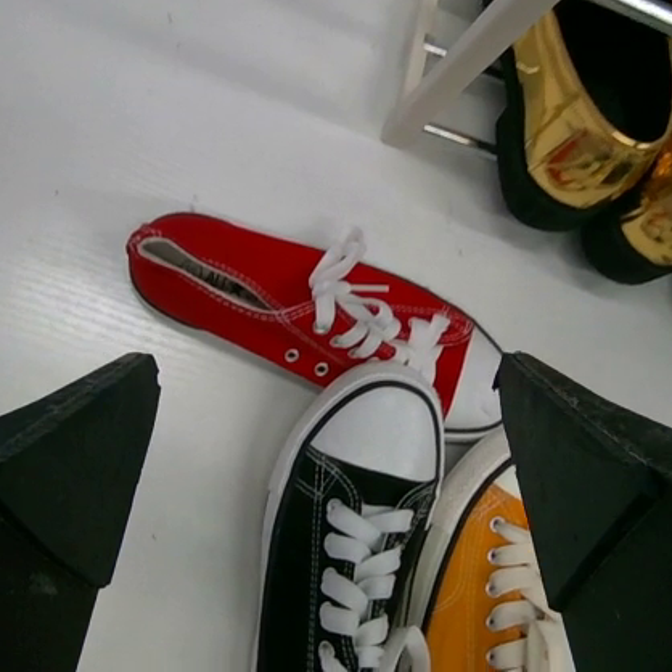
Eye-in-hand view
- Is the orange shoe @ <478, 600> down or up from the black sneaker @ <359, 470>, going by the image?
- down
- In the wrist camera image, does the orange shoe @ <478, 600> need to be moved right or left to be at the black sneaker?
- left
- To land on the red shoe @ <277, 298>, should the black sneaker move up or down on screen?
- up
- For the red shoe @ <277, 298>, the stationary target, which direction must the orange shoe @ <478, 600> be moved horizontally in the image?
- left
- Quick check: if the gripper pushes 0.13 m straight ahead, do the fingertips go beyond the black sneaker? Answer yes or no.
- yes
